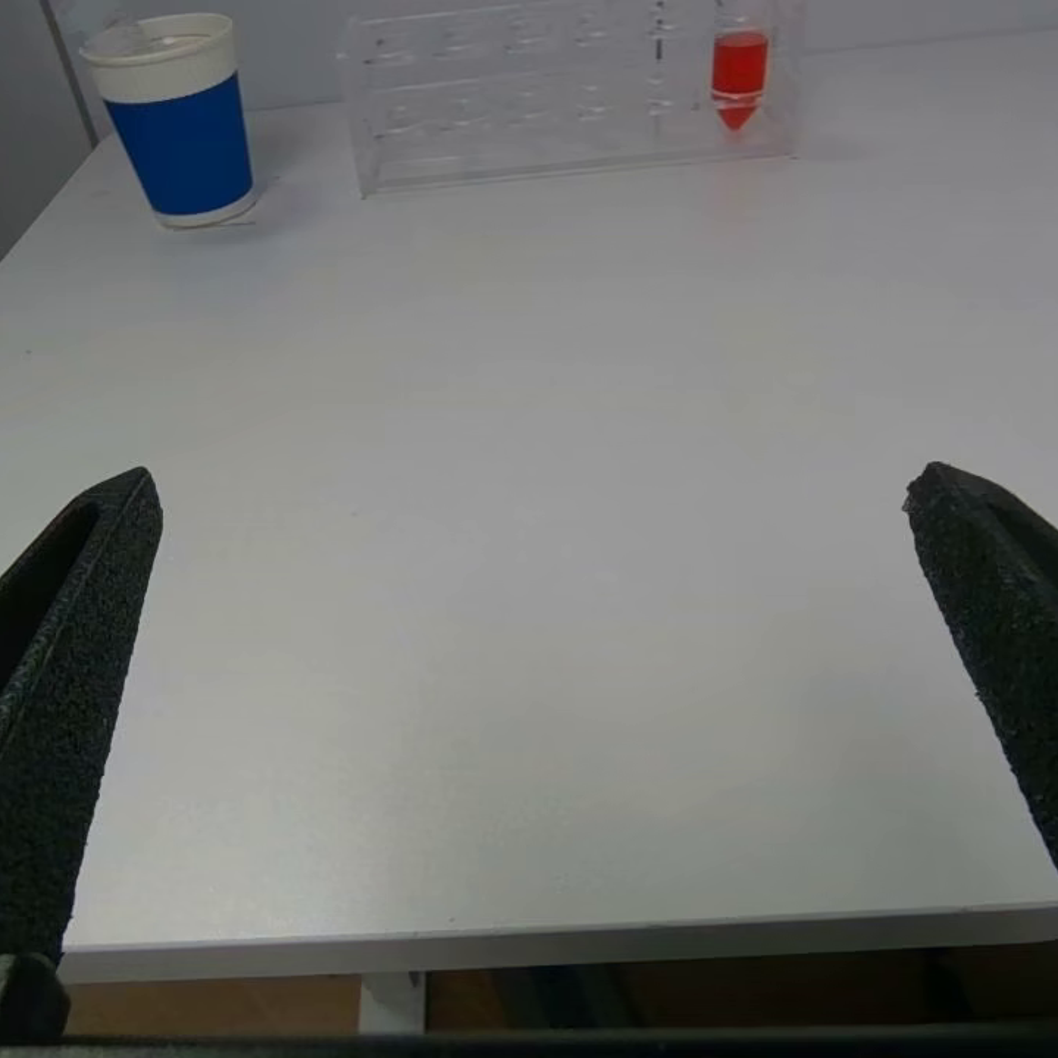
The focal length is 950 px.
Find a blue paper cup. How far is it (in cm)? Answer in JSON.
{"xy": [162, 63], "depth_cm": 45.9}
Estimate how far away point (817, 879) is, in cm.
21.2
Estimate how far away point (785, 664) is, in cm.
25.7
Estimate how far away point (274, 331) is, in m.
0.420
